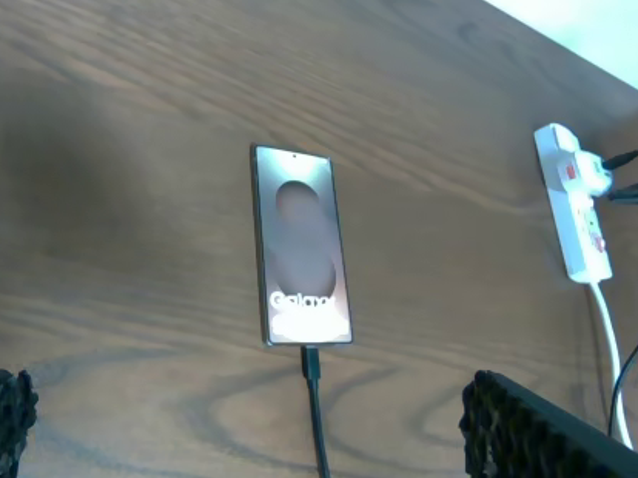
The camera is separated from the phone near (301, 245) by four hundred millimetres.
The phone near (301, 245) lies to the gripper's right.
